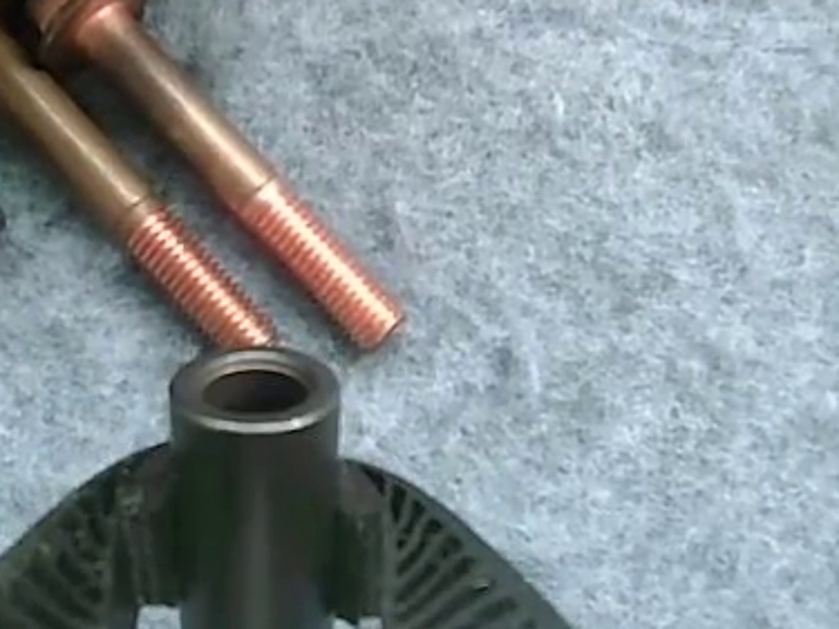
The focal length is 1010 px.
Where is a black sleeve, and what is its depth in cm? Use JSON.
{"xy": [253, 455], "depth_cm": 10.5}
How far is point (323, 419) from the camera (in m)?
0.108
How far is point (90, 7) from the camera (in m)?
0.150
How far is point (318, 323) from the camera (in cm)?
15.7
